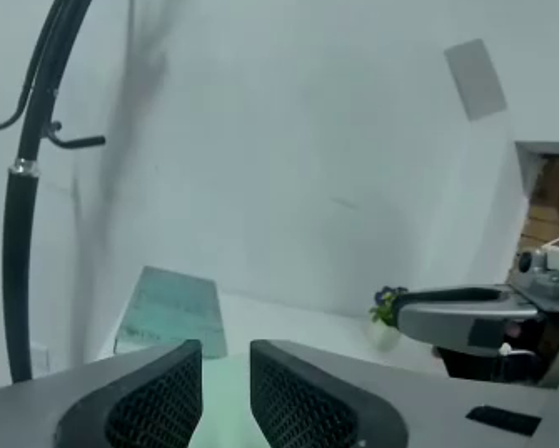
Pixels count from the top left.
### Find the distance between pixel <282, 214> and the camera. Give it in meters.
In camera coordinates, pixel <282, 214> has a depth of 0.616 meters.

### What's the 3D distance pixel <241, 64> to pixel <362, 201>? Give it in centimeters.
Measured point to point, pixel <241, 64> and pixel <362, 201> are 45.8 centimeters apart.

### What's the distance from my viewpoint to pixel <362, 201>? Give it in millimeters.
Pixel <362, 201> has a depth from the camera of 680 millimeters.

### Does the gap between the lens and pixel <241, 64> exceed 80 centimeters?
Nope

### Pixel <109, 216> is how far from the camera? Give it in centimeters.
Along the camera's viewing axis, pixel <109, 216> is 48.5 centimeters out.

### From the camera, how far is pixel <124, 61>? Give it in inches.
Pixel <124, 61> appears at a camera distance of 16.7 inches.

